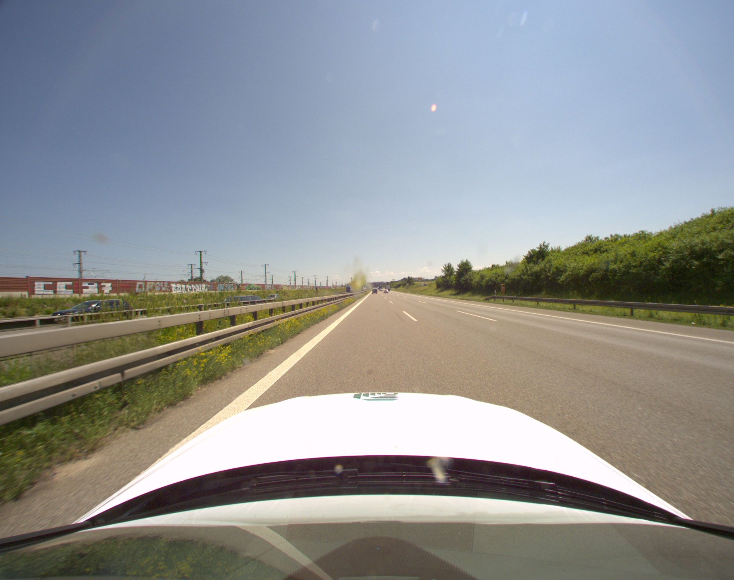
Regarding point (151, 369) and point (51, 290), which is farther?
point (51, 290)

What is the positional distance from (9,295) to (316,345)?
136ft

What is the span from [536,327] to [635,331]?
9.54 feet

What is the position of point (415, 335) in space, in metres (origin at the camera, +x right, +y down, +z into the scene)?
(1.45, 1.52, 9.08)

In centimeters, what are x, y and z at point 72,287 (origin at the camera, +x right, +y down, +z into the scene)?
(-3750, -15, 3442)

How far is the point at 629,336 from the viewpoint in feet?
27.4

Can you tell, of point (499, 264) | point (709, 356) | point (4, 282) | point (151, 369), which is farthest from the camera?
point (499, 264)

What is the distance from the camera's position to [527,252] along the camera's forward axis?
41.1m

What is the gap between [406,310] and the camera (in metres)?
19.3

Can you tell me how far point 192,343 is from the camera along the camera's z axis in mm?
4795

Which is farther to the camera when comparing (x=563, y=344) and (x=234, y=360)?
(x=563, y=344)

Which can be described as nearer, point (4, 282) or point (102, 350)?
point (102, 350)

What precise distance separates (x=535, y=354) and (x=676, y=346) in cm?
400

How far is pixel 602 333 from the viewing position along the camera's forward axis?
889 cm

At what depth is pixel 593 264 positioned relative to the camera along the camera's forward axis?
28.3 meters

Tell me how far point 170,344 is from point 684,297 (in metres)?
29.2

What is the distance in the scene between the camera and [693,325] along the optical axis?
10593mm

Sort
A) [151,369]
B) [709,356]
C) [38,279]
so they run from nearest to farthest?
[151,369]
[709,356]
[38,279]

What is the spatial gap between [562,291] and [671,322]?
23579mm

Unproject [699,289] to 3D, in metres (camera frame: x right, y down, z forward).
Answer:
(23.13, 0.10, 19.44)

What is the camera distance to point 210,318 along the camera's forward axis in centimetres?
570

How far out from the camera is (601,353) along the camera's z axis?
6.27 m

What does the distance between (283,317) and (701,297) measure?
87.2ft
